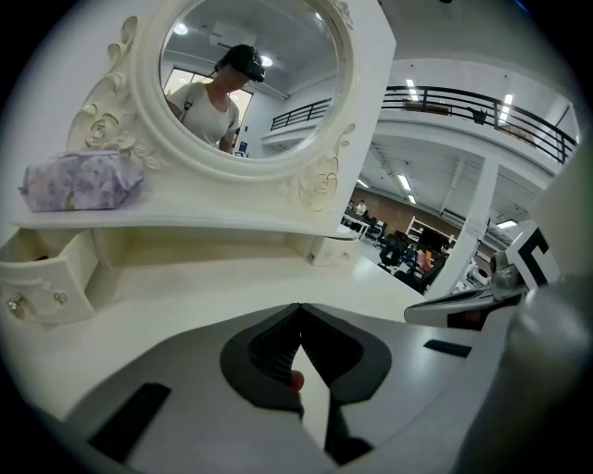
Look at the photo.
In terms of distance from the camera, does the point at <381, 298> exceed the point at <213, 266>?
Yep
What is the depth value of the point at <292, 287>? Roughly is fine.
24 cm
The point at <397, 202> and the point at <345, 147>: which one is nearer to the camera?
The point at <345, 147>
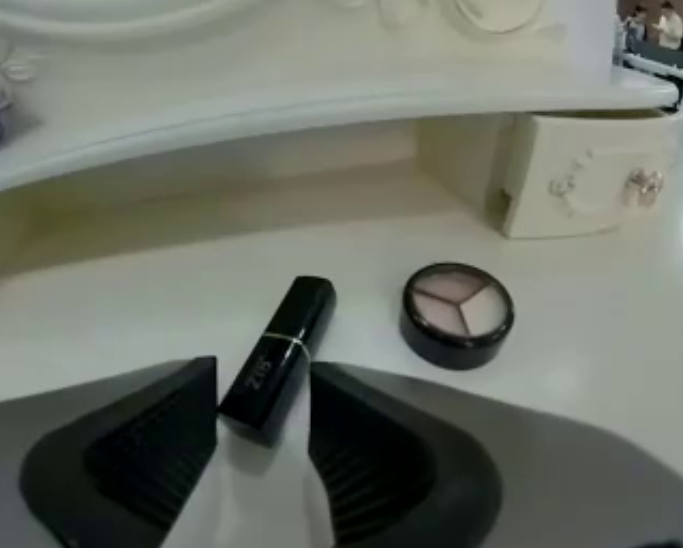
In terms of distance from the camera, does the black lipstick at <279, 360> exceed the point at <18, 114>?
Nope
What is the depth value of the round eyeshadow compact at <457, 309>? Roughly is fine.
14 cm
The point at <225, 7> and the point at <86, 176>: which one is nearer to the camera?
The point at <225, 7>
